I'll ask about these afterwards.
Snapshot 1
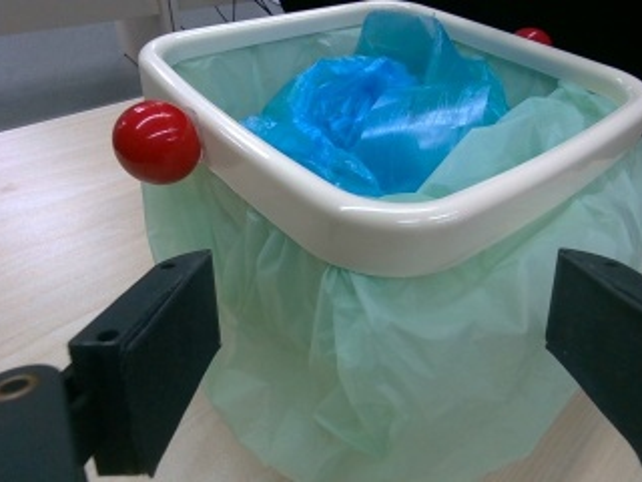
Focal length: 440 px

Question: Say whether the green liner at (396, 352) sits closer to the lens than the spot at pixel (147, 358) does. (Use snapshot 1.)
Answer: No.

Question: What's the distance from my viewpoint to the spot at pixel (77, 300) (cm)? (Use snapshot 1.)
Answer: 26.7 cm.

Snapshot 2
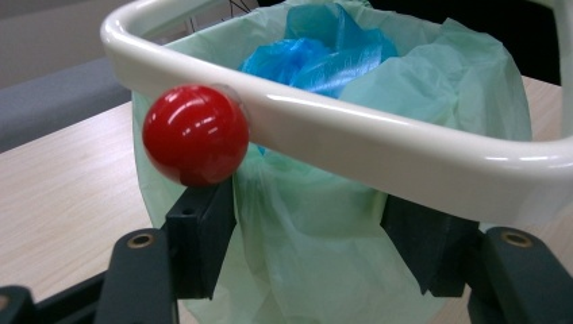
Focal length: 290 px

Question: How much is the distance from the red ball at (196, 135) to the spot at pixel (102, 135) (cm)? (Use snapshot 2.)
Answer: 36.5 cm.

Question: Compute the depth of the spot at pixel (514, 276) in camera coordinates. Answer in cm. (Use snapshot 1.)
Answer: 10.4 cm.

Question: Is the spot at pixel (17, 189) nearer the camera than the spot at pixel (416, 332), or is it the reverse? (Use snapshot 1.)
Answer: The spot at pixel (416, 332).

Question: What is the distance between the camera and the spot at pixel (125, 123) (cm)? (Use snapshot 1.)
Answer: 14.0 cm.

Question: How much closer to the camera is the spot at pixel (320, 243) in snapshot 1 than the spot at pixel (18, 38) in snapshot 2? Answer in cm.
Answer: 104.8 cm.

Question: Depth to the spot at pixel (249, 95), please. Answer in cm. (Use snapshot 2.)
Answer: 7.8 cm.

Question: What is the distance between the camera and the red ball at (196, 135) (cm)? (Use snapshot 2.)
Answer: 6.8 cm.

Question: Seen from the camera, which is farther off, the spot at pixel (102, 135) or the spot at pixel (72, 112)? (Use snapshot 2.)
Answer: The spot at pixel (72, 112).

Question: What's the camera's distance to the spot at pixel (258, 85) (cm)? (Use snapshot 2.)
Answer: 7.8 cm.

